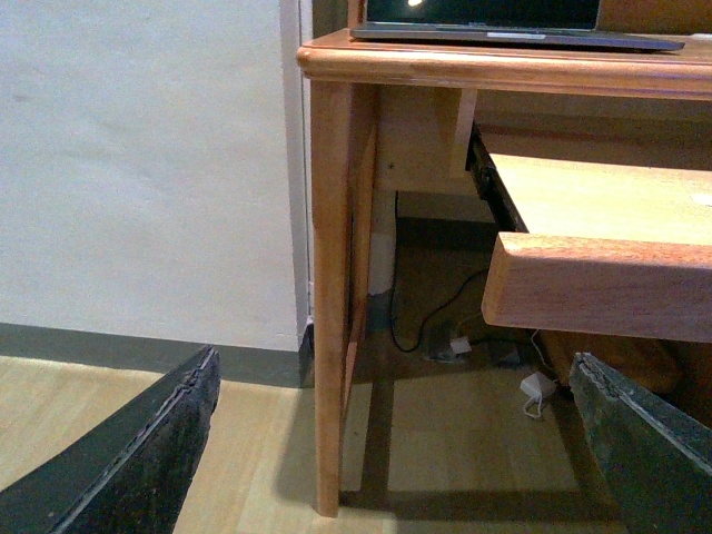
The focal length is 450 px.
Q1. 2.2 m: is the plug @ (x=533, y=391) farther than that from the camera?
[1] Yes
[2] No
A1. 2

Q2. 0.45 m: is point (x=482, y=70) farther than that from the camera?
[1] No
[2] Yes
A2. 1

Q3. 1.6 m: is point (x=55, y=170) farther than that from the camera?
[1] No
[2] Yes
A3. 1

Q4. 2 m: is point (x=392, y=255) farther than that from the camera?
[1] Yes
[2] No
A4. 2

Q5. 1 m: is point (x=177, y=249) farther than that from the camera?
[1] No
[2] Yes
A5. 1

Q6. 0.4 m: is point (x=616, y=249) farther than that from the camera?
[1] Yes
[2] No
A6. 2

